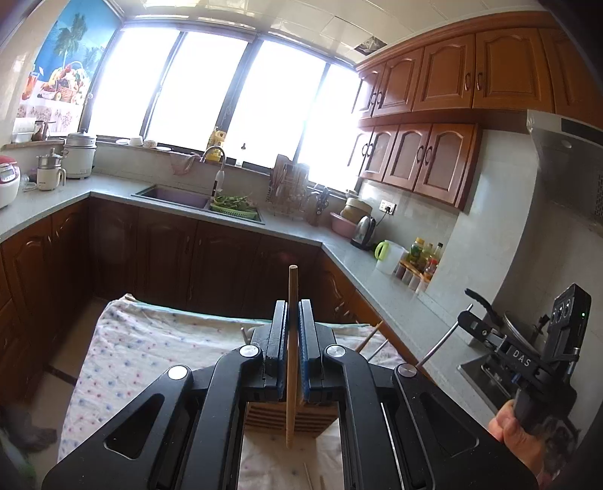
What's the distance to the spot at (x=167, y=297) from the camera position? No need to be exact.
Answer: 129 cm
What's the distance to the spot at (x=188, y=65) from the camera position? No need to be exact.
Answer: 137 cm
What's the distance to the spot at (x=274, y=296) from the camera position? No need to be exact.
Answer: 145 cm
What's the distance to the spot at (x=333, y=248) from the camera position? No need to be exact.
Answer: 134 cm
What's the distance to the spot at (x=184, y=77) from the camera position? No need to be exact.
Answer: 141 cm
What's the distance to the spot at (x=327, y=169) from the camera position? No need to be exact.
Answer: 198 cm
